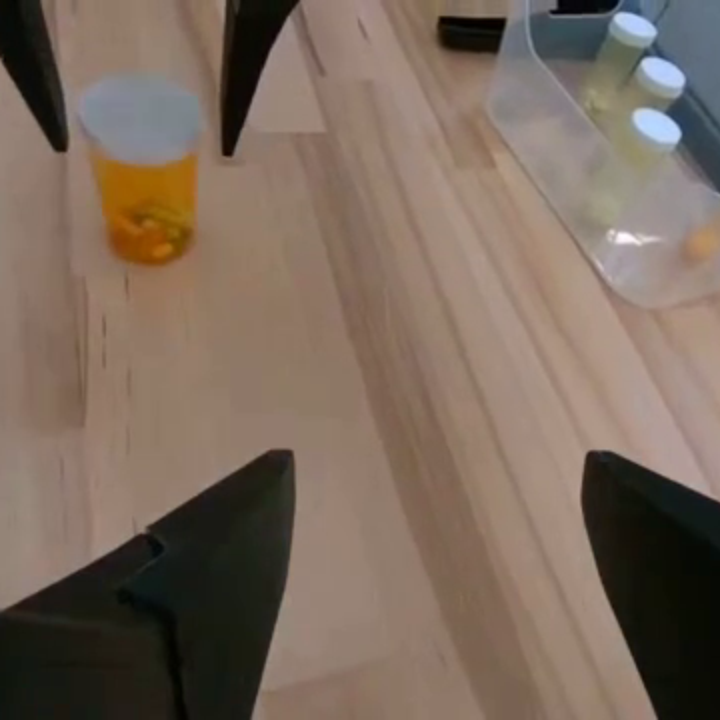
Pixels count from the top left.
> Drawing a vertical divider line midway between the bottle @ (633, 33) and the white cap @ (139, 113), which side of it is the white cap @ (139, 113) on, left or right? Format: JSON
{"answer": "left"}
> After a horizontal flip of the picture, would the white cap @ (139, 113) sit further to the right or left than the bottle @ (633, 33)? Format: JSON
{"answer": "right"}
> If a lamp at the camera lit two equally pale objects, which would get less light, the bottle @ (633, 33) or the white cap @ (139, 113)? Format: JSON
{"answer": "the bottle"}
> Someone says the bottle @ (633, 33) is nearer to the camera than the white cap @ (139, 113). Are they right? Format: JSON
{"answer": "no"}
